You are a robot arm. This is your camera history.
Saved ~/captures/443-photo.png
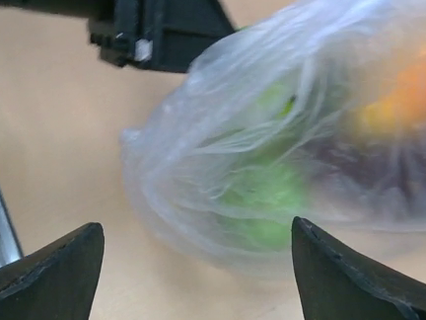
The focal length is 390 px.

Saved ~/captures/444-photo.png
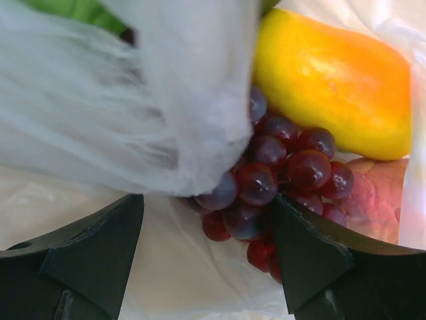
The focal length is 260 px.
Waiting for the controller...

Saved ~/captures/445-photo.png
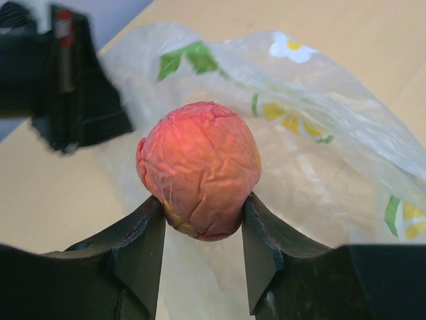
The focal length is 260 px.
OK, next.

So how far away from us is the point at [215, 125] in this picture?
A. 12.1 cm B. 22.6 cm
A.
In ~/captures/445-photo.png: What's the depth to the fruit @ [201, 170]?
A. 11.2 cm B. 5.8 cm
A.
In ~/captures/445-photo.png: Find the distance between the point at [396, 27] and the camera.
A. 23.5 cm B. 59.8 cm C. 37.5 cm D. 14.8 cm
C.
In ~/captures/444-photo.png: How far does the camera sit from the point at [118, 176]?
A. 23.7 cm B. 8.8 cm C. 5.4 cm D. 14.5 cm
D.
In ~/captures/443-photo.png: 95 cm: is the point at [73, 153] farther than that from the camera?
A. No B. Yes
A.
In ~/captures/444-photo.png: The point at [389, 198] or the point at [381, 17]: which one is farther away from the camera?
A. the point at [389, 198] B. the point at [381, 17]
B.
